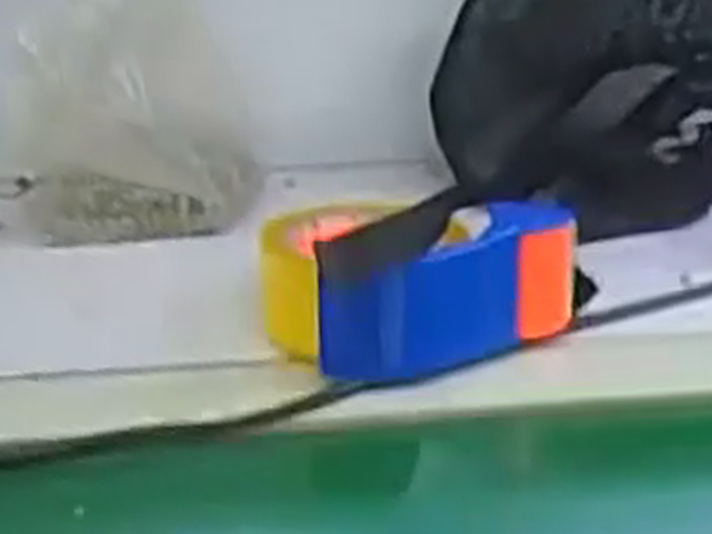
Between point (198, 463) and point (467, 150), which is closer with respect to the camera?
point (198, 463)

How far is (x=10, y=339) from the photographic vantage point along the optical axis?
0.683 metres

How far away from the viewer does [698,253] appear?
854mm

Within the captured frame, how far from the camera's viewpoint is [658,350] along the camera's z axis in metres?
0.814

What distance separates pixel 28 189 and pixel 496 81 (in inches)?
12.02

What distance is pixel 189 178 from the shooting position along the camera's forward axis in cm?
82.5

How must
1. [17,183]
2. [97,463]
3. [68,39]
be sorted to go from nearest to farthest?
[97,463], [68,39], [17,183]

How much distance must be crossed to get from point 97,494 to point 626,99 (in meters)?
0.468

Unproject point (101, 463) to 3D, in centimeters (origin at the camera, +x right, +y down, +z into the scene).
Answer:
(-12.2, 9.5, 68.4)

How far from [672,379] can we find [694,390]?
0.014 metres

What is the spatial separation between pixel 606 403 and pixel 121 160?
30.3 centimetres

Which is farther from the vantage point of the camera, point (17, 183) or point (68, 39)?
point (17, 183)

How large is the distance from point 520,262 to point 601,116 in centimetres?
27.9

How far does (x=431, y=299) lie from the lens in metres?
0.715

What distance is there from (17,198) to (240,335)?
0.746ft

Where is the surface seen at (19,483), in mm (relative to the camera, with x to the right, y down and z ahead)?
(-155, 100, 655)

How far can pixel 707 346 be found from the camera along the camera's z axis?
0.820 meters

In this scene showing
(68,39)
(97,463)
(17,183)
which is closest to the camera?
(97,463)

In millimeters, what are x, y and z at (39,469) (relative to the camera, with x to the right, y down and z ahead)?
(-147, 94, 661)

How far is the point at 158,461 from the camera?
70.5 cm

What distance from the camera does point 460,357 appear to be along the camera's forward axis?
72.9 centimetres

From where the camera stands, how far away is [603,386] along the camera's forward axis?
2.645 feet

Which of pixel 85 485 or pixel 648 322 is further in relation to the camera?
pixel 648 322
